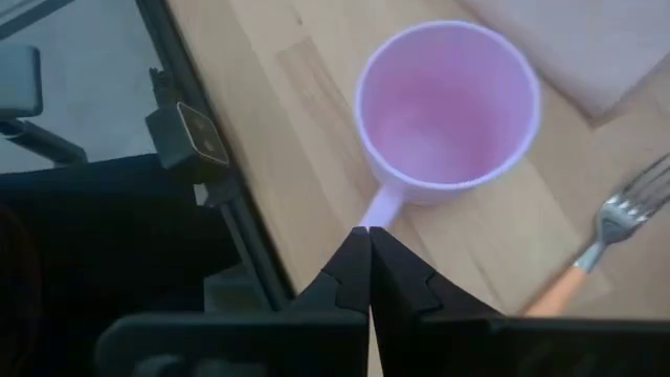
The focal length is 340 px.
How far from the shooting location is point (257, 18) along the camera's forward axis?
0.290 meters

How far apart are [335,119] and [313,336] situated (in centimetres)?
23.8

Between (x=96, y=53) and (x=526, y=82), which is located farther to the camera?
(x=96, y=53)

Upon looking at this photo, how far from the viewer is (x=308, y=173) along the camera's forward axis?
0.259 metres

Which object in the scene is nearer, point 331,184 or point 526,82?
point 526,82

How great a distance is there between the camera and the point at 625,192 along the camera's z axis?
222mm

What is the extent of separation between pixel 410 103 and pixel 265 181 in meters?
0.122

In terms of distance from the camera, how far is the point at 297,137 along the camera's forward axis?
10.45 inches

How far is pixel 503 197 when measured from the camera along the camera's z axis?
9.21 inches

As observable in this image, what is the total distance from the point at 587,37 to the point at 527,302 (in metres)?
0.188

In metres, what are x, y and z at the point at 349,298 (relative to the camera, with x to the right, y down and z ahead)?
(0.003, 0.020, 0.061)

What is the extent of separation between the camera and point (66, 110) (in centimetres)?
104.4

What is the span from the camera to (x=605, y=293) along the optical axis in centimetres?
21.4

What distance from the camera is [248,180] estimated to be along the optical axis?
26.6 centimetres

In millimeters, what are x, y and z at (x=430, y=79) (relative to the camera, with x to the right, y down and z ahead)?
(58, -65, 204)

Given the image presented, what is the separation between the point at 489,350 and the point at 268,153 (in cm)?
24.4

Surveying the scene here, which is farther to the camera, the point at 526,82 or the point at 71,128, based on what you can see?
the point at 71,128
